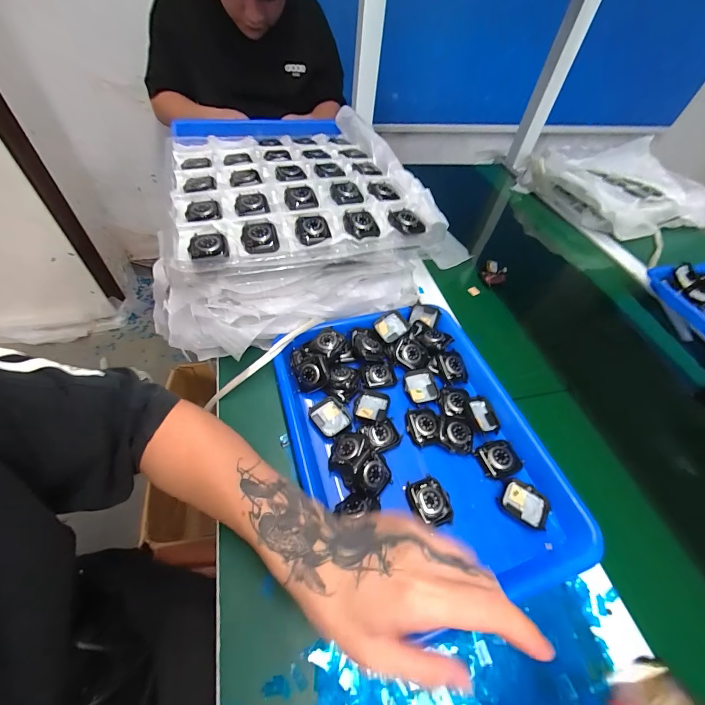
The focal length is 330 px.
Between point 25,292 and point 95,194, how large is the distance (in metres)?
0.427

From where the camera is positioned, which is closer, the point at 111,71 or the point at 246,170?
the point at 246,170

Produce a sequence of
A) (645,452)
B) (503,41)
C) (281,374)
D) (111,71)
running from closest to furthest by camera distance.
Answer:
(281,374)
(645,452)
(503,41)
(111,71)

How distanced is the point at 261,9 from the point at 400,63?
0.442 metres

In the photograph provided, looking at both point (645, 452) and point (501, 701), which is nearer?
point (501, 701)

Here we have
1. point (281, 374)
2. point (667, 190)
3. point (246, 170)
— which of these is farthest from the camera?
point (667, 190)

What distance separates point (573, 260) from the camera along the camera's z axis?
744 mm

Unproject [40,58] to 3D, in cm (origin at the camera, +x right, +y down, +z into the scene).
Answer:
(-92.1, -86.8, 97.4)

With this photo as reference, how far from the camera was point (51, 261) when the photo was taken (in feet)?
3.516

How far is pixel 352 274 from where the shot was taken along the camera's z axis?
407 millimetres

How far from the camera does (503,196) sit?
88.9 centimetres

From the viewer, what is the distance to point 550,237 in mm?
774

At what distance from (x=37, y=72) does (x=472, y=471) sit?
159.8 centimetres

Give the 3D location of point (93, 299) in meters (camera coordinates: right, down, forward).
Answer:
(-0.950, -0.196, 1.210)

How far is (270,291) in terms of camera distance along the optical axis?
1.289ft

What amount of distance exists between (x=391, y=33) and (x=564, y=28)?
17.25 inches

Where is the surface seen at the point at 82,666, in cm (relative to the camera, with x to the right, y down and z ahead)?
(-23.8, 27.7, 29.0)

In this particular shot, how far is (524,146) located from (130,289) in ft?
4.934

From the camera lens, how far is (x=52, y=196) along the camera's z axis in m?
0.972

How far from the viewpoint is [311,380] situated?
1.263 ft

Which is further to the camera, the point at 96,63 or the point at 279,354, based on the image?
the point at 96,63

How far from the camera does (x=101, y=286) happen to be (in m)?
1.196

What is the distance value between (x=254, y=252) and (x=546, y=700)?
45.6 cm
